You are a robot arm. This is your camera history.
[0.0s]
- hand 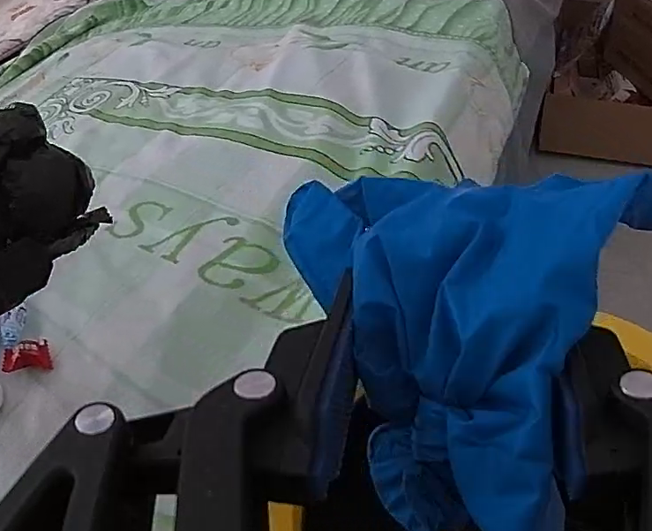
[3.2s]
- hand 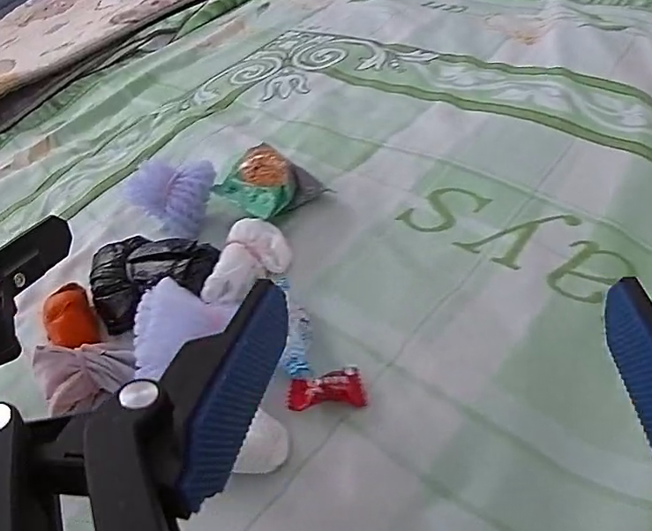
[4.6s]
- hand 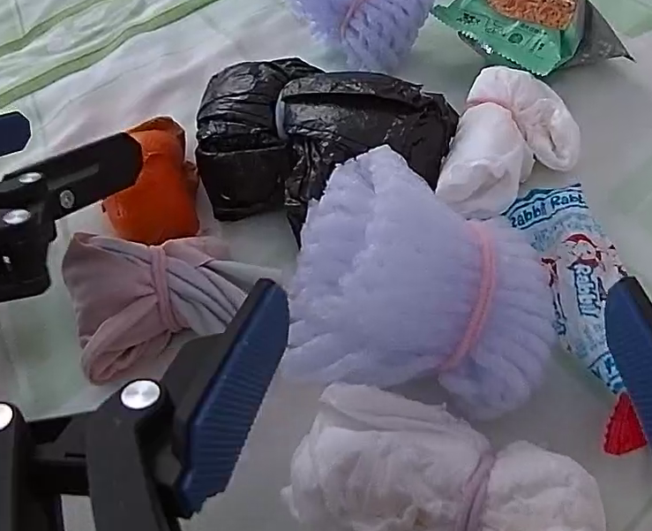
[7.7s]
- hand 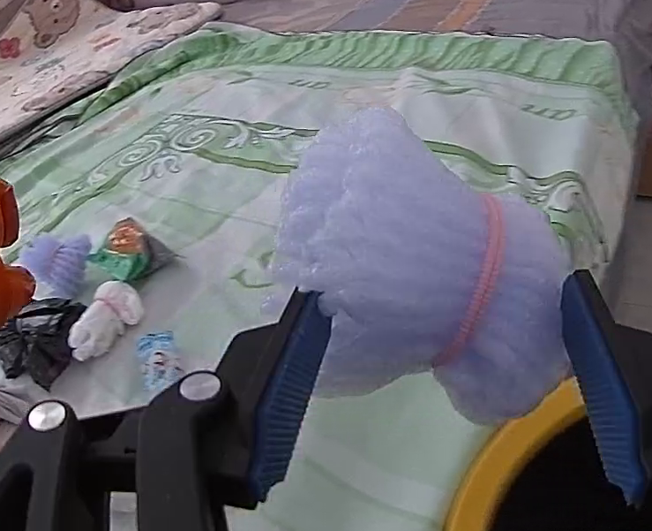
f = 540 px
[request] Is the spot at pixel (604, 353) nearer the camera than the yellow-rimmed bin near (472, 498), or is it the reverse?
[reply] The spot at pixel (604, 353)
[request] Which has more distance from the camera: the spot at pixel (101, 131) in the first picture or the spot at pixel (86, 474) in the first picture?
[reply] The spot at pixel (101, 131) in the first picture
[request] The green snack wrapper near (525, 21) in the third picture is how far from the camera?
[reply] Around 21.2 centimeters
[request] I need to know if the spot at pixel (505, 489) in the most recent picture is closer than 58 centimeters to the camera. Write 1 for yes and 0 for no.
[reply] 1
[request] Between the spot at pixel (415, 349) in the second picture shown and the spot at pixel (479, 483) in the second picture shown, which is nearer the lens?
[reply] The spot at pixel (479, 483) in the second picture shown
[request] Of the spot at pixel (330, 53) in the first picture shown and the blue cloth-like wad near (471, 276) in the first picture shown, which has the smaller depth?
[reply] The blue cloth-like wad near (471, 276) in the first picture shown
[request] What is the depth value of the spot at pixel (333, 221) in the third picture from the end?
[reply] Around 40.4 centimeters
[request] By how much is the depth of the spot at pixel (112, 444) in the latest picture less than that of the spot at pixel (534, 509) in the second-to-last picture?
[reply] 3.0 centimeters
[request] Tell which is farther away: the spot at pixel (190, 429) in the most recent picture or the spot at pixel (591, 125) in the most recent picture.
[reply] The spot at pixel (591, 125) in the most recent picture
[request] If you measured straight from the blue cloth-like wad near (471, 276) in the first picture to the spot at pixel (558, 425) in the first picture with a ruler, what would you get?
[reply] Around 3.1 centimeters
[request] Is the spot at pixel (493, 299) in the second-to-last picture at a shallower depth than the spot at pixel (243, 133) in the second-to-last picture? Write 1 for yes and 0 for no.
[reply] 1
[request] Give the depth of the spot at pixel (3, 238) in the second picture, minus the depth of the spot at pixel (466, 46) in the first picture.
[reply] -10.7 centimeters
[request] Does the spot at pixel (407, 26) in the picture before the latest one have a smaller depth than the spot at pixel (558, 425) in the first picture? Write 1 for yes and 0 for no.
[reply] 0
